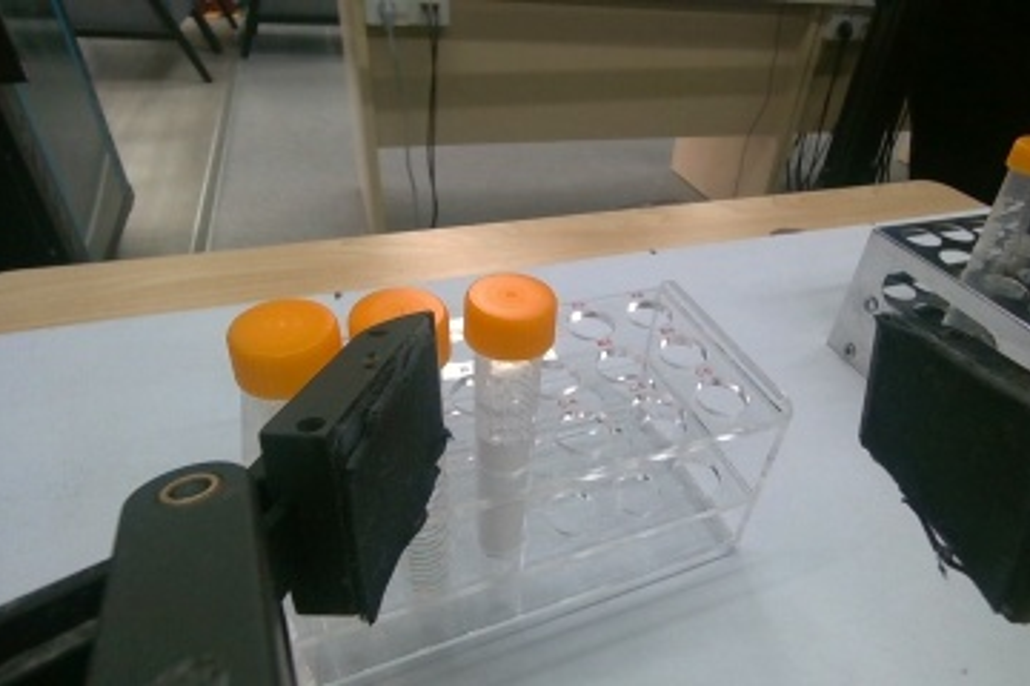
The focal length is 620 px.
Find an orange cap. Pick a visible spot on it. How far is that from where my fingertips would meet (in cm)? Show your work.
Where the fingertips would meet: pixel (643, 353), depth ≈ 11.2 cm
Orange cap: pixel (510, 298), depth ≈ 13.9 cm
Ahead = object depth − fingertip depth = 13.9 − 11.2 = 2.7 cm
Right of the fingertips ≈ -2.7 cm
Down from the fingertips ≈ -1.2 cm
Straight-line distance = √(ahead² + right² + down²) = √(2.7² + (-2.7)² + (-1.2)²) = 4.0 cm
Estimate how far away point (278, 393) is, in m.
0.12
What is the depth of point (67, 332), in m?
0.29
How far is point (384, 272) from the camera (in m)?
0.40
